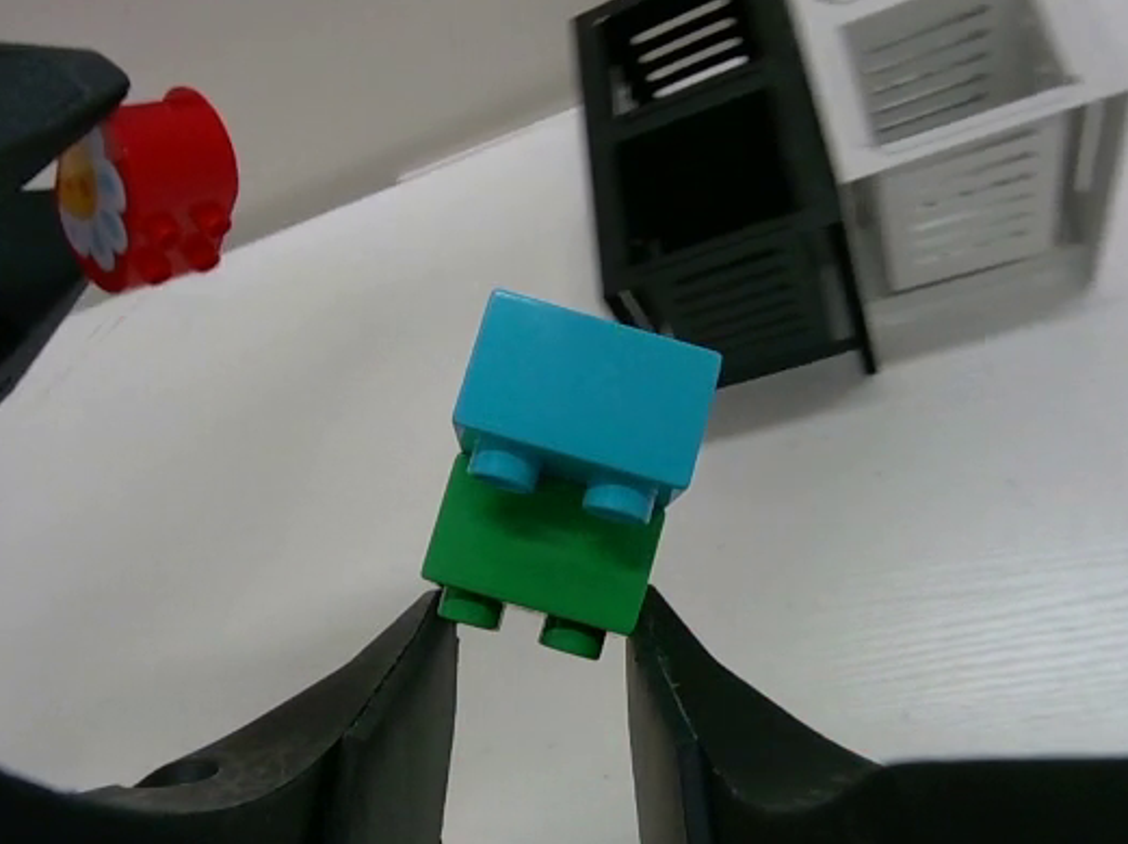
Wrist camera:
Prompt: camera to the green brick located at <529, 552> distance pls
Write numbers in words.
Response: Twelve centimetres.

Prompt: What's the z-distance of the teal lego located at <576, 397> from the camera? Write numbers in words.
Response: Eleven centimetres.

Prompt: Work out how long the teal lego located at <576, 397> is. Write numbers in words.
Response: Three centimetres.

